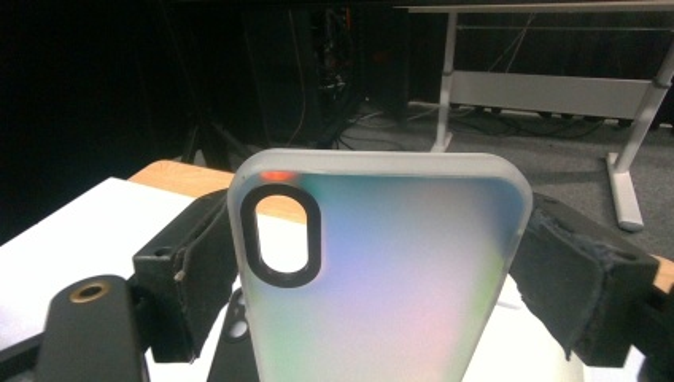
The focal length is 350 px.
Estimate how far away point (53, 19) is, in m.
1.008
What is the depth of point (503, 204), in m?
0.072
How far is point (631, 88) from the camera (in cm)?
130.9
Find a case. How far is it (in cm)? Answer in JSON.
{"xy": [375, 315], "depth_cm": 8.7}
